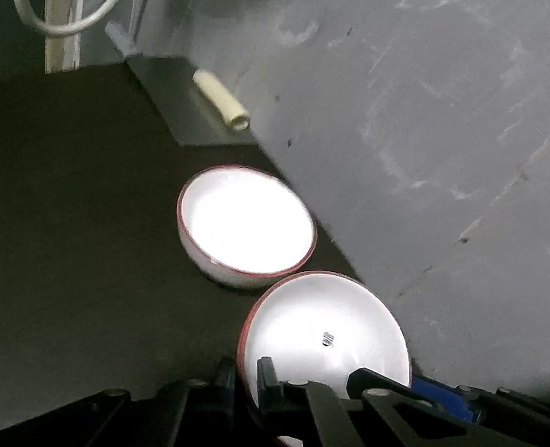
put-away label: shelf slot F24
Which has the lower depth value, the spot at pixel (221, 103) or the scuffed grey wall at pixel (466, 109)?
Answer:
The scuffed grey wall.
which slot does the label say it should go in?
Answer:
the label says it goes in slot F24.
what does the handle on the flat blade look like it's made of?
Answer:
it looks like pale wood, or maybe a cream plastic.
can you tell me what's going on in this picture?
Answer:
a dark gripper is reaching in from the bottom edge near two white, red-rimmed bowls on a dark surface, with a flat blade-like tool behind them and a scuffed grey surface to the right.
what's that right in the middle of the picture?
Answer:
a white bowl with a red rim
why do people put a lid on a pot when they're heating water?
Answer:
the lid keeps the heat and steam in, so the water boils faster.
